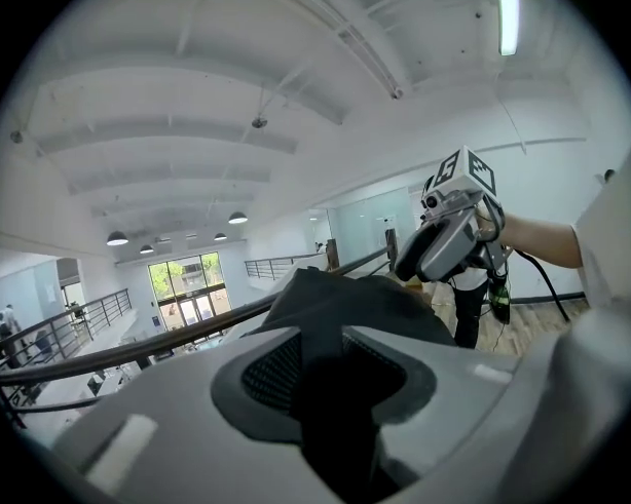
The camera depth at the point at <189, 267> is 18.3 ft.
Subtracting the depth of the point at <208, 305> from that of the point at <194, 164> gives -10.4 ft.
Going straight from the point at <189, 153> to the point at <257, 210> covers 9.6 ft.
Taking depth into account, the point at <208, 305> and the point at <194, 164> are 18.6 ft apart.
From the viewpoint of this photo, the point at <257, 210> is 16.9 ft away.
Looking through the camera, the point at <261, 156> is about 10.7 ft away.
